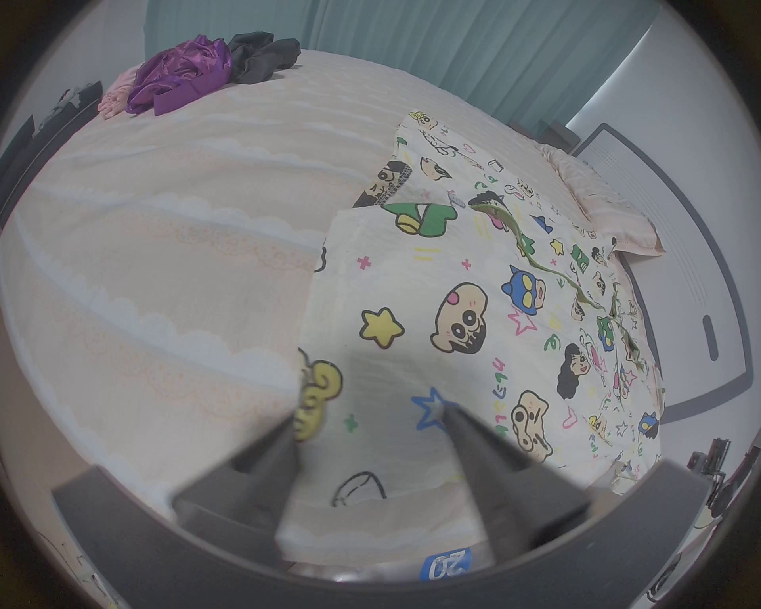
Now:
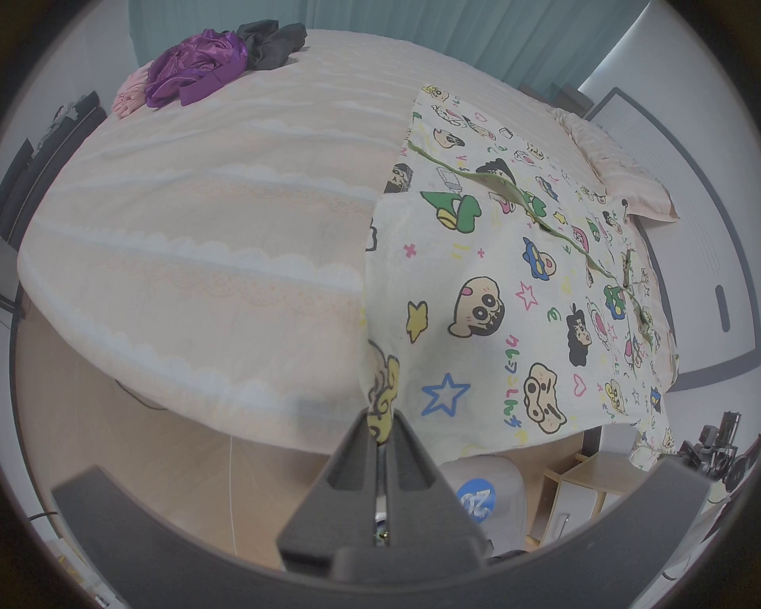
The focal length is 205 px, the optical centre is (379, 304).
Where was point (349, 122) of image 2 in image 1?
[315, 146]
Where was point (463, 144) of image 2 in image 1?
[450, 177]
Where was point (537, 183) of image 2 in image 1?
[526, 219]
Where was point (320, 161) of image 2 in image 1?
[266, 194]
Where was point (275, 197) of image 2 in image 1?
[199, 243]
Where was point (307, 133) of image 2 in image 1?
[261, 157]
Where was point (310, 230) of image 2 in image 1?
[231, 295]
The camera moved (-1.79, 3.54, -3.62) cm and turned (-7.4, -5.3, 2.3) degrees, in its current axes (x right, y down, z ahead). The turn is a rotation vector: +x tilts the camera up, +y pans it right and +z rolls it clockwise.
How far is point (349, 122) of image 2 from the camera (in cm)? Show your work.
In image 1: (315, 146)
Lens distortion: too large to triangulate
Depth ≈ 17.3 cm
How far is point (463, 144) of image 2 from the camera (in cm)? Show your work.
In image 1: (450, 177)
Lens distortion: too large to triangulate
Depth ≈ 19.6 cm
